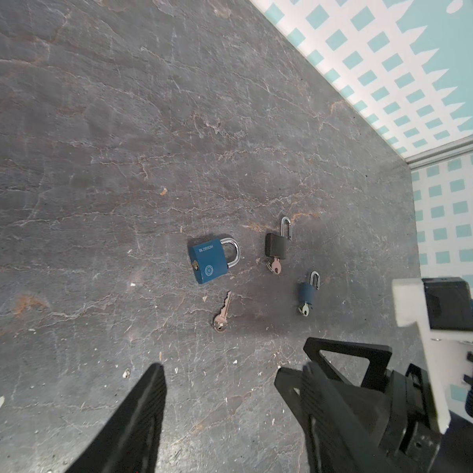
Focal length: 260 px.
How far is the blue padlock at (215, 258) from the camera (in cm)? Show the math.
Real size ≈ 3.7 cm
Endpoints: (210, 240), (221, 275)
Size in the image = √((221 − 210)² + (275 − 240)²) = 37 px
Distance from the camera = focal length × real size / size in the image = 260 × 3.7 / 37 = 26.0 cm
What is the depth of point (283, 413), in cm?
32.2
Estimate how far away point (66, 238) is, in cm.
21.1
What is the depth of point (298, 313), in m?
0.368
